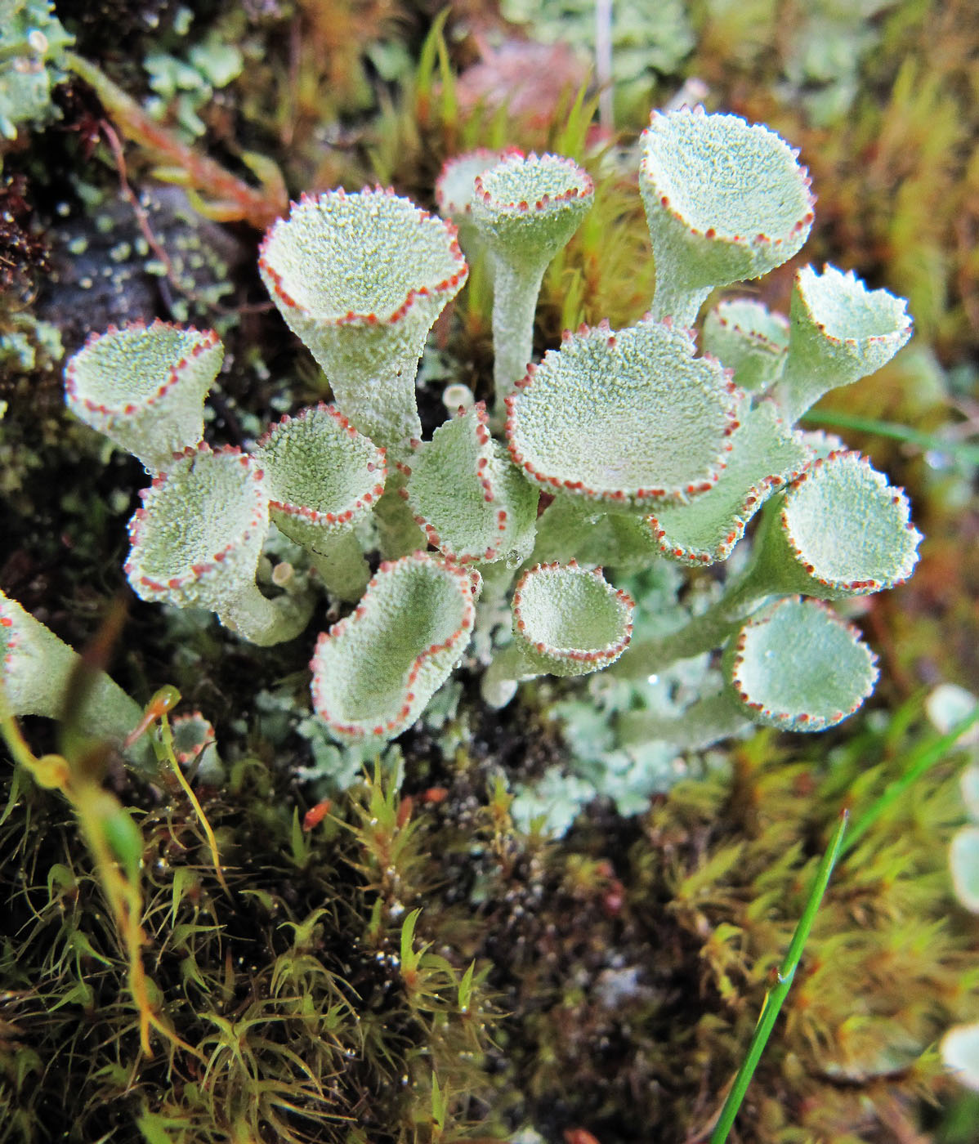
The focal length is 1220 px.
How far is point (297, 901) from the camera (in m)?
0.05
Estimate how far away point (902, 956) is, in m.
0.05
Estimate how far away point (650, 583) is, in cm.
5.6
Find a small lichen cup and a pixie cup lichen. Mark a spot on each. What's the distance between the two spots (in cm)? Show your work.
Small lichen cup: at (364, 299), depth ≈ 4.1 cm
Pixie cup lichen: at (555, 459), depth ≈ 4.0 cm
Gap across the image ≈ 0.8 cm
Depth gap = 4.1 − 4.0 = 0.1 cm
Straight-line distance = √(gap across the image² + depth gap²) = √(0.8² + 0.1²) = 0.8 cm
